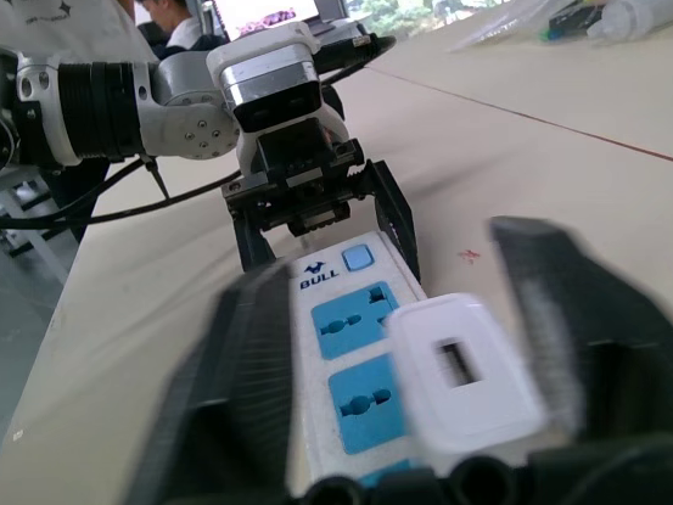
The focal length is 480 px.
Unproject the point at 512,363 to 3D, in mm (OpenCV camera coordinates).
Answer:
(33, 21, 91)

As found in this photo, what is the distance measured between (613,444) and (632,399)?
0.019m

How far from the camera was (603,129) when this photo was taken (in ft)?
1.067

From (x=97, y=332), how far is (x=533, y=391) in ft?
0.937

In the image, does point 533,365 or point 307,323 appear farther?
point 307,323

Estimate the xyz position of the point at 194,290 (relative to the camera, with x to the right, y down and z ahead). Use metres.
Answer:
(-0.092, 0.024, 0.314)

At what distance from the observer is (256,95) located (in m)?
0.203

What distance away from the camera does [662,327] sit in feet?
0.235

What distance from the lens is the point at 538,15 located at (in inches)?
21.06

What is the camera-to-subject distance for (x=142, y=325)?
0.297 metres

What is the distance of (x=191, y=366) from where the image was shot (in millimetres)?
76

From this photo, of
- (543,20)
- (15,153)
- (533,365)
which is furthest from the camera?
(543,20)

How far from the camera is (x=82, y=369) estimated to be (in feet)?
0.908

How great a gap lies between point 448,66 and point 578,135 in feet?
0.889

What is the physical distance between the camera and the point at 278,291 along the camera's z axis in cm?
9.4

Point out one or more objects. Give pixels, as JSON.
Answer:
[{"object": "white charger", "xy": [464, 387]}]

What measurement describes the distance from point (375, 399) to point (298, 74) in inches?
5.32

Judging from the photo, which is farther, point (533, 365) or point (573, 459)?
point (533, 365)
